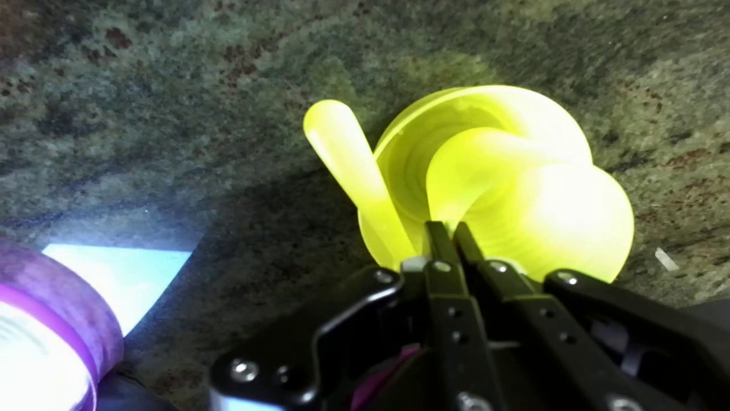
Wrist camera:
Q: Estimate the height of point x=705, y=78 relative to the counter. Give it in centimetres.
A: It's 0.0 cm up.
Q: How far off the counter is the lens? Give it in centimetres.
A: The camera is at 22.8 cm.
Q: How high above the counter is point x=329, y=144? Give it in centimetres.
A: Its height is 6.1 cm.
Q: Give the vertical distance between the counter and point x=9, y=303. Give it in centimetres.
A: Its height is 1.8 cm.
